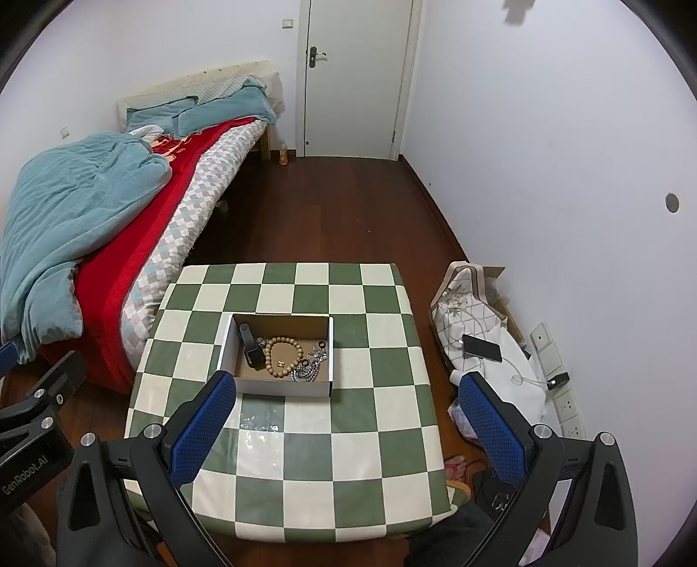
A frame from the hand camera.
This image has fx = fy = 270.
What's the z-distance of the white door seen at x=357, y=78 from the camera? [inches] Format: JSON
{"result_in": 63.3}

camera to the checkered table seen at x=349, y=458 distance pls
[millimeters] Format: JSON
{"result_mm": 359}

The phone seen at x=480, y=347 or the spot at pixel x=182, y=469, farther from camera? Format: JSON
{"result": "phone seen at x=480, y=347"}

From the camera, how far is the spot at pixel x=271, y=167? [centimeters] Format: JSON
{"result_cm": 197.4}

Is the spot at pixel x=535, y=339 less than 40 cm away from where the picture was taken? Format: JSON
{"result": false}

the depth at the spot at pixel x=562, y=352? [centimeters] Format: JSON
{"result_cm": 62.7}

